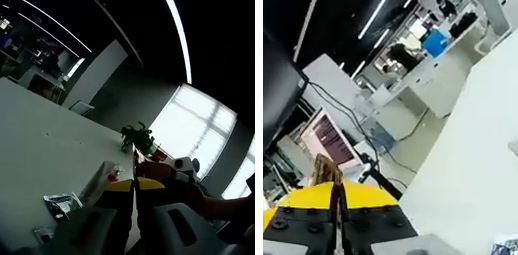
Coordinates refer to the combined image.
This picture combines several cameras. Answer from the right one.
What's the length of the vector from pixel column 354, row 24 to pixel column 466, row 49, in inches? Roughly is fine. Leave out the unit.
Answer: 114
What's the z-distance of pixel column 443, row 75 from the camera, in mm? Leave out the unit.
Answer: 2730
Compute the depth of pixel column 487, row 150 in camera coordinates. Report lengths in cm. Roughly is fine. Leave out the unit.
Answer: 52
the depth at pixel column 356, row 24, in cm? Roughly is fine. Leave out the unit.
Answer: 456
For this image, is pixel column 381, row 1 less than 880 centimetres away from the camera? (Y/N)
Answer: Y
